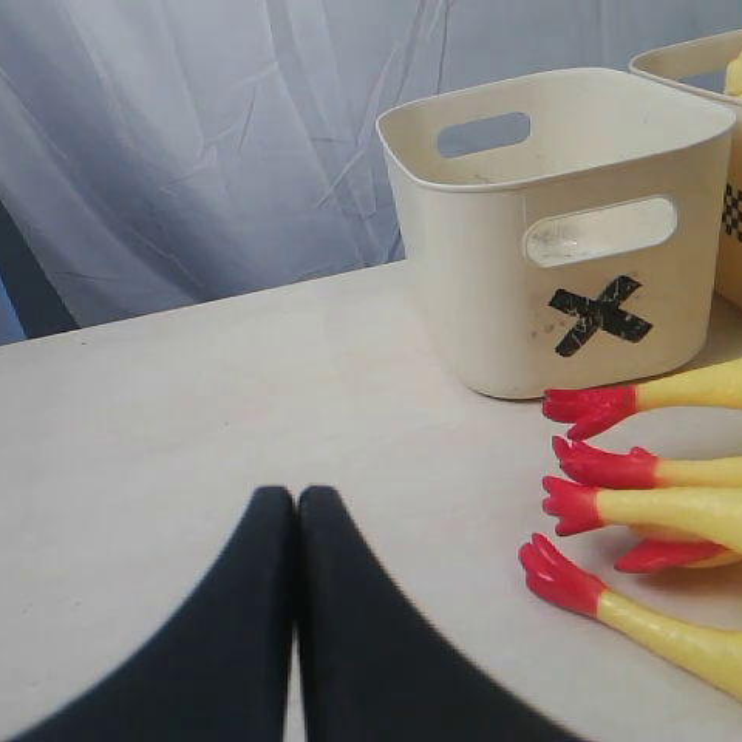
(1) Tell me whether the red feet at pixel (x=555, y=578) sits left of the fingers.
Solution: no
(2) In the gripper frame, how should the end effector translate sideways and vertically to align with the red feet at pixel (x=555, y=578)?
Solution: right 10.9 centimeters; down 13.6 centimeters
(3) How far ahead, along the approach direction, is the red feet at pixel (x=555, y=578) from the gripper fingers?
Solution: around 16.5 centimeters
